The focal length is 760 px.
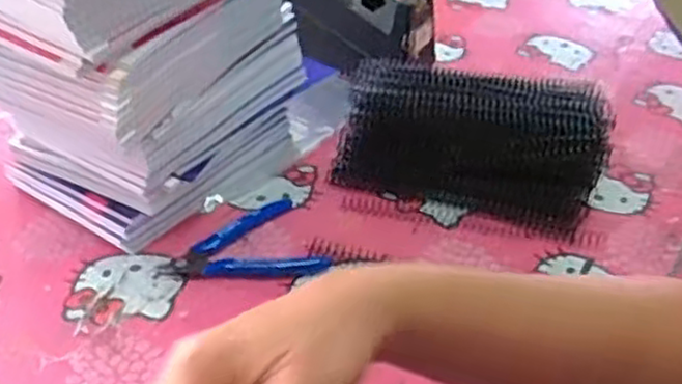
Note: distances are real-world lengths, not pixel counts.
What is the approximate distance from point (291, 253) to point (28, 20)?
24.9 cm

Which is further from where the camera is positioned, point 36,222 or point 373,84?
point 373,84

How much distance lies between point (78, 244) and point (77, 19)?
20.8 cm

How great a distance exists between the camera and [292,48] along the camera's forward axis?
66.0 cm

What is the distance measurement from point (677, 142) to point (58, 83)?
1.810 feet

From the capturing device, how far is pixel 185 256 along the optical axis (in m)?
0.572

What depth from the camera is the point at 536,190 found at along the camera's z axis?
2.037ft

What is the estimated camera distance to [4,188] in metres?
0.650

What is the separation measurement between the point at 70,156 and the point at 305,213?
0.625ft

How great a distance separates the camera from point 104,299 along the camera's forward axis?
21.32 inches

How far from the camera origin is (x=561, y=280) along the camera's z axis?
1.211ft

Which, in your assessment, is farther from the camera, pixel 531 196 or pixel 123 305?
pixel 531 196

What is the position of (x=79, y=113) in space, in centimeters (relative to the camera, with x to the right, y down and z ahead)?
(-17.7, -5.3, 51.1)

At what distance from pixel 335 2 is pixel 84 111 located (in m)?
0.350

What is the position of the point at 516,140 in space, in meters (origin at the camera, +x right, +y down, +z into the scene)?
(0.146, -0.043, 0.632)

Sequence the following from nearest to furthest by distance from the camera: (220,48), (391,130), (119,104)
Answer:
(119,104) < (220,48) < (391,130)

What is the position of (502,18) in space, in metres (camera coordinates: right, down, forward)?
(0.199, -0.214, 0.940)

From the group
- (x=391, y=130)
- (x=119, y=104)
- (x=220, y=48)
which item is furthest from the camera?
(x=391, y=130)

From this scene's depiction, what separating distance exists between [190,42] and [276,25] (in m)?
0.107

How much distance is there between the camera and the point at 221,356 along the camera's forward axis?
27.9cm

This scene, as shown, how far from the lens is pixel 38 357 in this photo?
0.500 meters

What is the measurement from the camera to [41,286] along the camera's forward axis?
55.1cm

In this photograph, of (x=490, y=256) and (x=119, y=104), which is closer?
(x=119, y=104)
